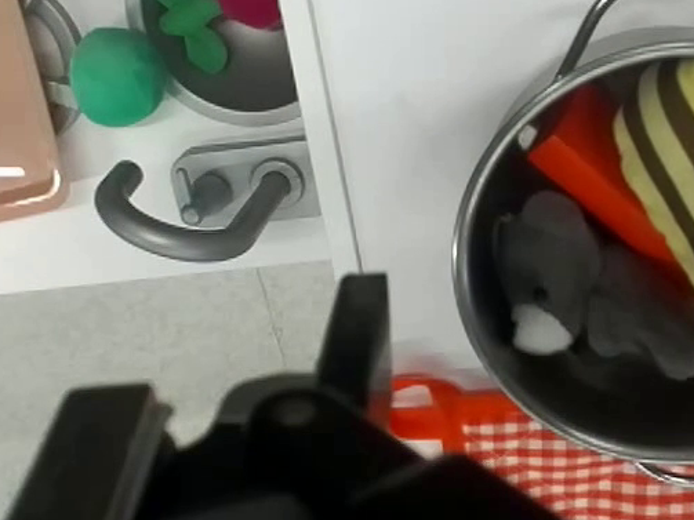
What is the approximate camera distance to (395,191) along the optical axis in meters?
0.327

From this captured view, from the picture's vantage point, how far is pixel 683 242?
260 mm

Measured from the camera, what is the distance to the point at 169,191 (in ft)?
2.410

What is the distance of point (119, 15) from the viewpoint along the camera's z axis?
2.335 feet

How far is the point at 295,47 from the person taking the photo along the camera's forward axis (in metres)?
0.311

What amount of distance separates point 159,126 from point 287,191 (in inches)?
4.12

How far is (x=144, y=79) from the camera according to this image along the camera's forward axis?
678 millimetres

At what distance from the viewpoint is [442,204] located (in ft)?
1.069

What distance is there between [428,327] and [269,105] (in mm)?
401

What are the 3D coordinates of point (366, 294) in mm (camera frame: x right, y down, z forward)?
(3, 5, 147)

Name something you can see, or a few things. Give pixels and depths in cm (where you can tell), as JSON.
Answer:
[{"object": "red-and-white checked cloth", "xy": [563, 455]}, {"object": "red-orange block", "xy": [607, 174], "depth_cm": 28.0}]

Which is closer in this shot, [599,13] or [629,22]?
[599,13]

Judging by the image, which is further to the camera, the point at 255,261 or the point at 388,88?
the point at 255,261

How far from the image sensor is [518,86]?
0.306 metres

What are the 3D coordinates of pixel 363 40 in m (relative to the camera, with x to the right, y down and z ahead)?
(0.005, -0.067, 0.309)

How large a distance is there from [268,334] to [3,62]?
2.084 feet

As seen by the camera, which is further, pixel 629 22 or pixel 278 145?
pixel 278 145
